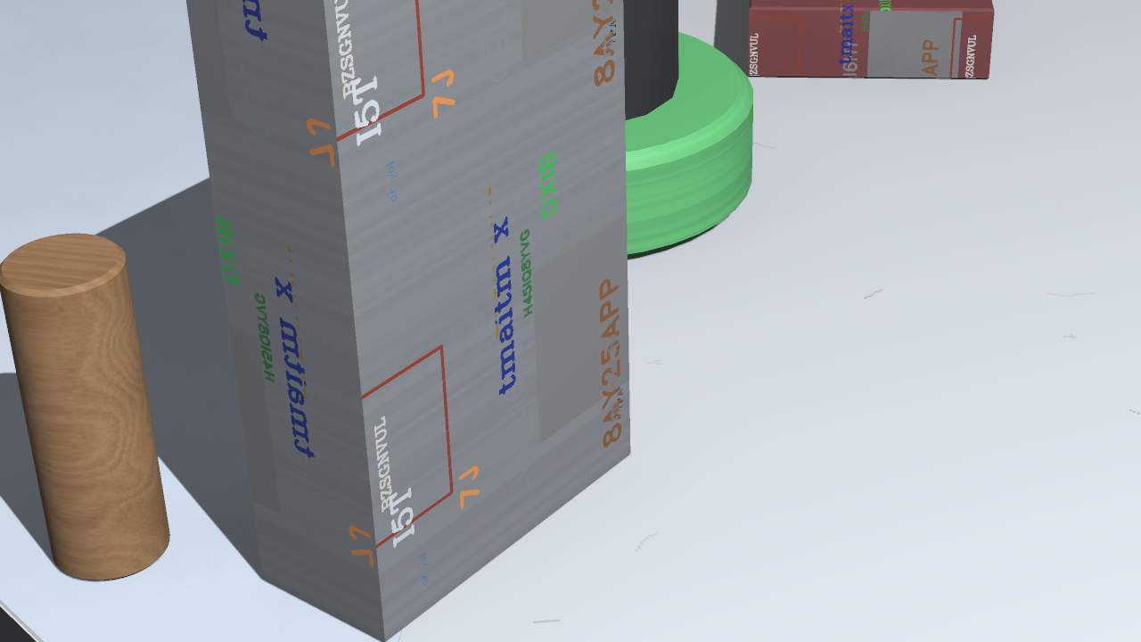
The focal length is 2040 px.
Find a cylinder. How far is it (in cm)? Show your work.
Position in the image: (86, 404)
Opposite edges: (56, 234), (111, 579)
Span in pixels = √((111 - 56)² + (579 - 234)²) = 349 px
Real span ≈ 8.2 cm
Distance = focal length × real span / span in pixels = 2040 × 8.2 / 349 = 47.9 cm
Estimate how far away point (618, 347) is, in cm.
49.2
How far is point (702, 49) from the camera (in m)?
0.644
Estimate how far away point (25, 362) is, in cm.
44.6
